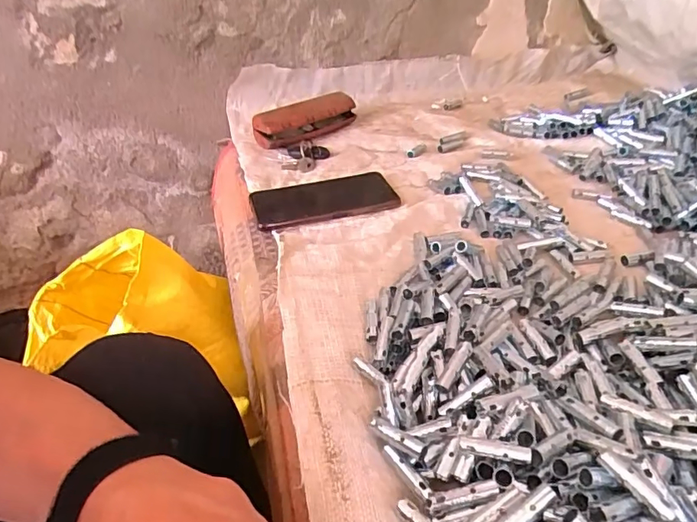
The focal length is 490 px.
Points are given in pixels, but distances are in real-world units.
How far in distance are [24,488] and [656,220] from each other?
589 millimetres

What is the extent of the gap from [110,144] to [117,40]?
0.511 ft

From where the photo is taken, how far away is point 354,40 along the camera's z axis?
0.76m

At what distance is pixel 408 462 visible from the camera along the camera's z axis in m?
0.31

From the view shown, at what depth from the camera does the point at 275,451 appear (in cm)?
33.6

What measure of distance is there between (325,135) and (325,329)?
404 millimetres

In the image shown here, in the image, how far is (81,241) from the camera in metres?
0.83

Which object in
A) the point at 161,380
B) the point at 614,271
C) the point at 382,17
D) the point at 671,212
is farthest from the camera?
the point at 382,17

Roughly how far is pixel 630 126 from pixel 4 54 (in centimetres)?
84.1

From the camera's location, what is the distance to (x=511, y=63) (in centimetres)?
87.5

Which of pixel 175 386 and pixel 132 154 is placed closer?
pixel 175 386

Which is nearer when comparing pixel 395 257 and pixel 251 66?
pixel 395 257

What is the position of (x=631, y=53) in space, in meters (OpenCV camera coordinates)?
(0.475, -0.350, 0.838)

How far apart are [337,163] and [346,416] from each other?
41.3 centimetres

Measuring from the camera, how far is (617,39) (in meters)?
0.84

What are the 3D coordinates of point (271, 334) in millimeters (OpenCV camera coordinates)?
(-66, 62, 415)

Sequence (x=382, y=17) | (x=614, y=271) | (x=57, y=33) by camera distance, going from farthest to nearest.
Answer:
(x=382, y=17) → (x=57, y=33) → (x=614, y=271)

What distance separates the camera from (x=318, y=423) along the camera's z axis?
1.072ft

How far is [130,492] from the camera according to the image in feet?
0.74

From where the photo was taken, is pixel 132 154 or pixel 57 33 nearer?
pixel 57 33

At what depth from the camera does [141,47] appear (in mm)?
679

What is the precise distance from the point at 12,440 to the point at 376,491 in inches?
8.11

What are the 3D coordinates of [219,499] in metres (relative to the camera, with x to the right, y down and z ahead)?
(-0.061, 0.113, 0.232)
